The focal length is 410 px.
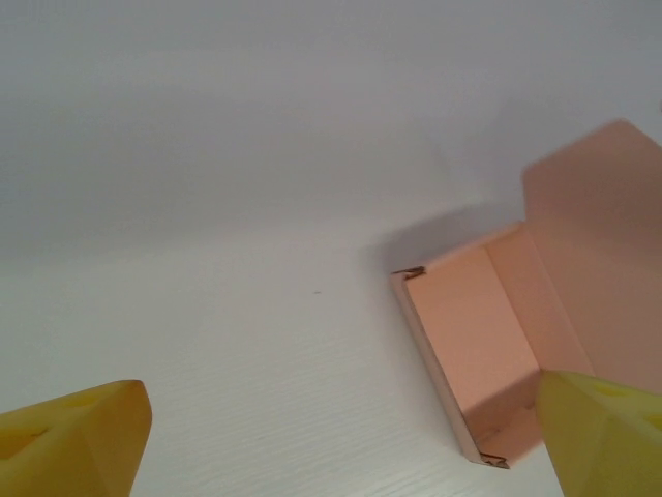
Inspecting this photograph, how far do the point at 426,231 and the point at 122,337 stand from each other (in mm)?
236

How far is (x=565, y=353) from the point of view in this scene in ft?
1.013

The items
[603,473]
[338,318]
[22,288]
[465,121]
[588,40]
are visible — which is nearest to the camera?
[603,473]

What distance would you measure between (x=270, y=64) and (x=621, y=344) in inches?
12.75

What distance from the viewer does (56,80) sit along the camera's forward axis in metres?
0.265

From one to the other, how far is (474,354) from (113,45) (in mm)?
355

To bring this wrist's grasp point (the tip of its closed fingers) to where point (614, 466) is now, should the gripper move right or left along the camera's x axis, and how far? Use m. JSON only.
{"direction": "right", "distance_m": 0.047}

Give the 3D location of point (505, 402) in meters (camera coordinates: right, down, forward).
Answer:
(0.140, 0.121, 0.317)

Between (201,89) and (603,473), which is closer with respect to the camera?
(603,473)

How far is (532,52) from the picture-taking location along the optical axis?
460 mm

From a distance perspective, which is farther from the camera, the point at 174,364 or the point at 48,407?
the point at 174,364

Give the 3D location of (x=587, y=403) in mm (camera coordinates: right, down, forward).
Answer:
(48, 29, 75)

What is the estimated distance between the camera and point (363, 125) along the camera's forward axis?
34.5 cm

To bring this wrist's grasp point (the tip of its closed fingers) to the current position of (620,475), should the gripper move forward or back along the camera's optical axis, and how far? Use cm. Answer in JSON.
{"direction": "back", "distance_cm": 2.6}

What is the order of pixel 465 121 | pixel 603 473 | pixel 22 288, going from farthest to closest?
1. pixel 465 121
2. pixel 22 288
3. pixel 603 473

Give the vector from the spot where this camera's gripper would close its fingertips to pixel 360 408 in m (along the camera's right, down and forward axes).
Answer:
(0.020, 0.075, 0.183)

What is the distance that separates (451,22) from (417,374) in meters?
0.359

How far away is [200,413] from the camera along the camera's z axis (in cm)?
24.1

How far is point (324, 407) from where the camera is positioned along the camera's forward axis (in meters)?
0.268

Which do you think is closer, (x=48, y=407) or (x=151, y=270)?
(x=48, y=407)

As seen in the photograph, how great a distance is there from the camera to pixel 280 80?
328mm

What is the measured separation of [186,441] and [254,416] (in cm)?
4.1

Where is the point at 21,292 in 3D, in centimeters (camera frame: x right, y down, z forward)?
(-17.3, 2.5, 22.7)

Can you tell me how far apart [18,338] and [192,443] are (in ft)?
0.371

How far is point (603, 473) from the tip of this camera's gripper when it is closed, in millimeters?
52

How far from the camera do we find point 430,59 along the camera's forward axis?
1.303 ft

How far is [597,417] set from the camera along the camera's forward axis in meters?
0.072
